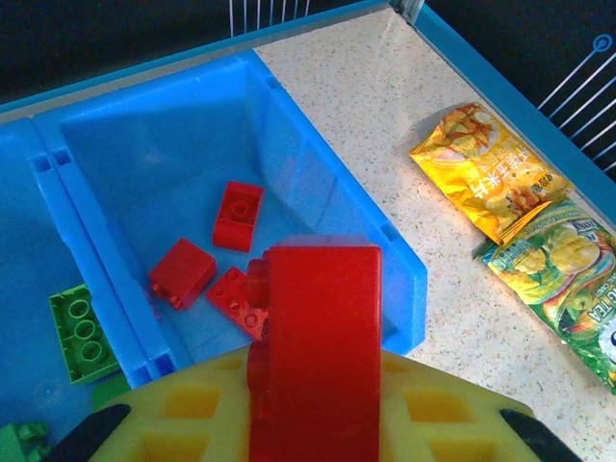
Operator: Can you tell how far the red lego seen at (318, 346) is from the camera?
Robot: I'd say 6.7 cm.
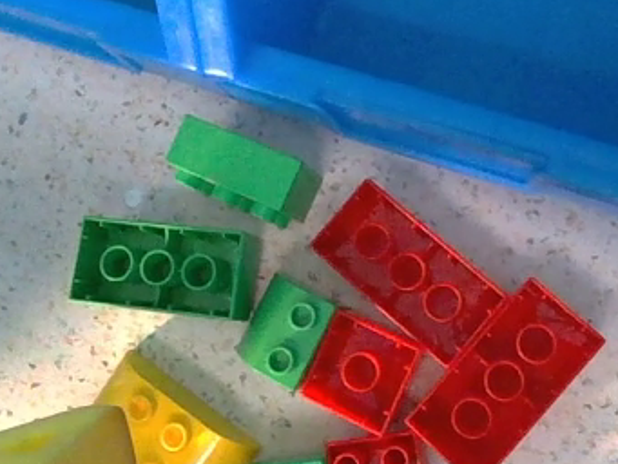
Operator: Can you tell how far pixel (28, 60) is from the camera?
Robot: I'd say 31.6 cm.
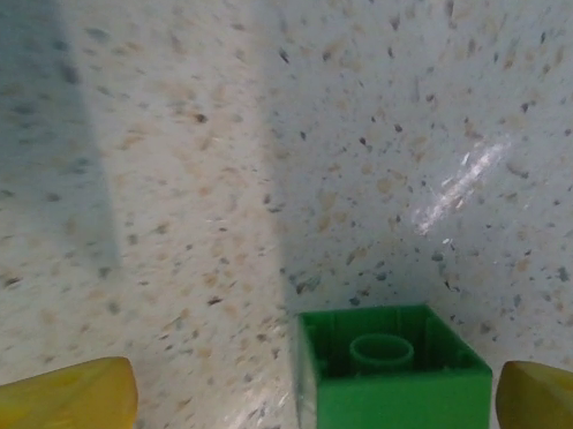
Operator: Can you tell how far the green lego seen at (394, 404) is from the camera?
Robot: I'd say 7.5 cm.
